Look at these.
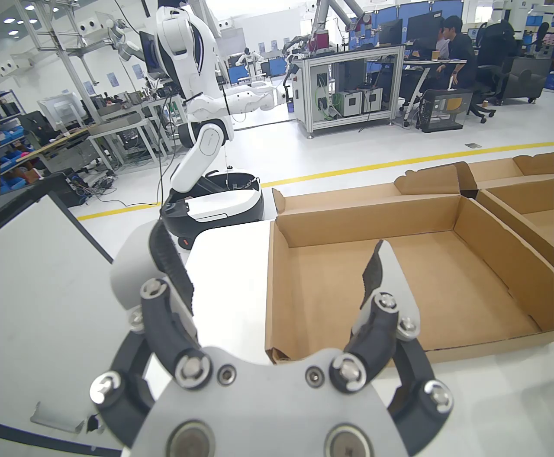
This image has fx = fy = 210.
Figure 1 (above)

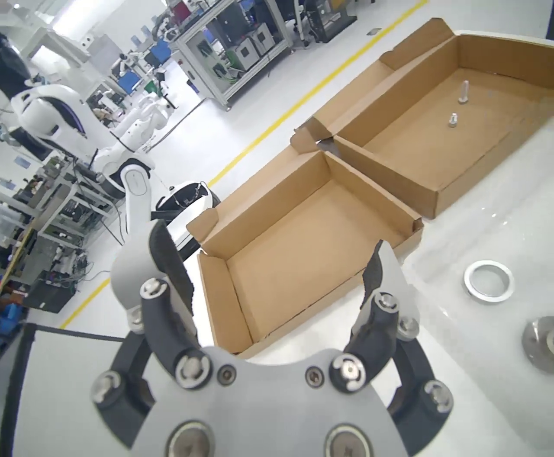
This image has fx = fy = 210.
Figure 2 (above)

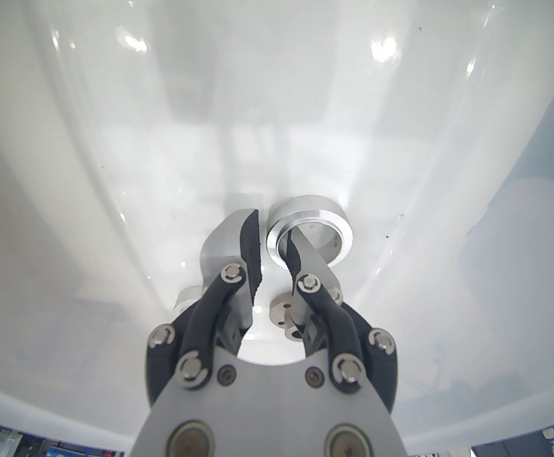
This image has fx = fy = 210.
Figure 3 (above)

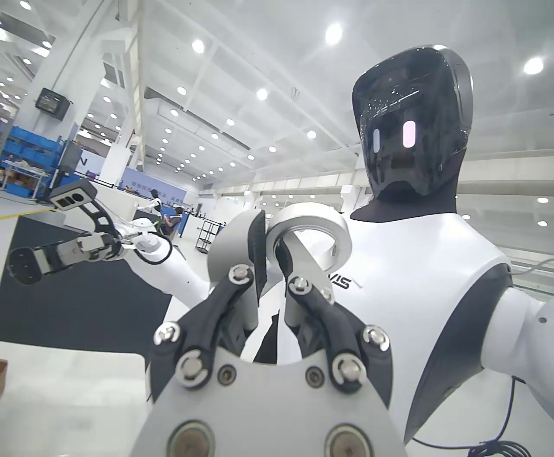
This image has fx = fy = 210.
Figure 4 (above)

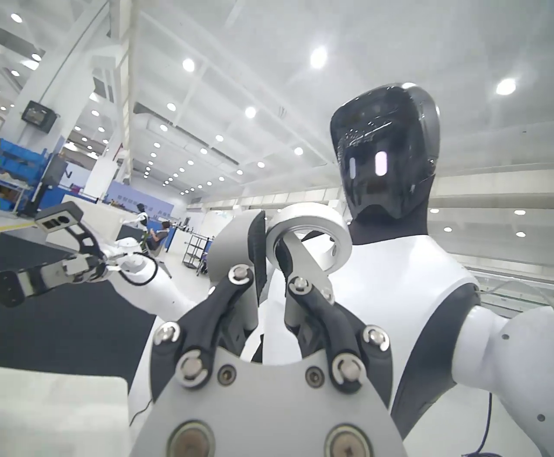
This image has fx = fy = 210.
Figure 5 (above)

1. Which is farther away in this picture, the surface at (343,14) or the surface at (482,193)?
The surface at (482,193)
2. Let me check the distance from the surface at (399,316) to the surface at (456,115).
4.77 meters
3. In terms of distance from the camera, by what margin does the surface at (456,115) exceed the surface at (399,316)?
3.05 meters
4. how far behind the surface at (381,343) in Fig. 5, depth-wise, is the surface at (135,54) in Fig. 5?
4.31 meters
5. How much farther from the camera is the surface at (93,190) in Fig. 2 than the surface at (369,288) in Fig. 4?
2.87 meters
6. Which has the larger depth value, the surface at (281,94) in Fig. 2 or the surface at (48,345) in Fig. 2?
The surface at (281,94) in Fig. 2
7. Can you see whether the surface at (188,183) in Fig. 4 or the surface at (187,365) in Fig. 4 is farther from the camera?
The surface at (188,183) in Fig. 4
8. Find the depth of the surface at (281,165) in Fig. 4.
7.35 meters
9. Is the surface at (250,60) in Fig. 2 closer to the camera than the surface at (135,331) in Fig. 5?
No
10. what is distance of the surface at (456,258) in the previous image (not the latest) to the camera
0.22 meters
